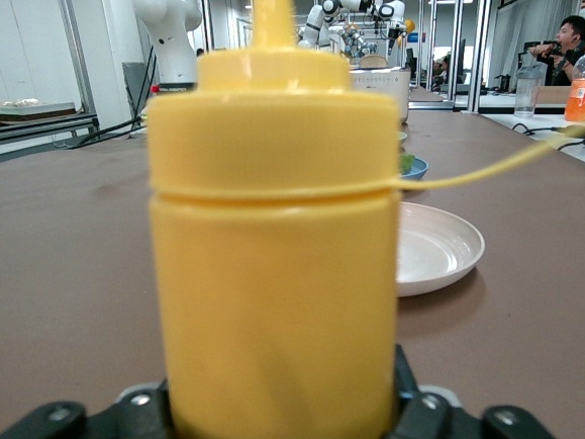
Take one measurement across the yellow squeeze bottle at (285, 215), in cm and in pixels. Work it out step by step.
Actual span: about 5.7 cm
Endpoints: (151, 215), (397, 215)
Span in pixels = 397 - 151 = 246 px
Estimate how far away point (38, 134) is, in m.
1.599
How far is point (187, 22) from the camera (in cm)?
104.4
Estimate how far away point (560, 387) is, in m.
0.220
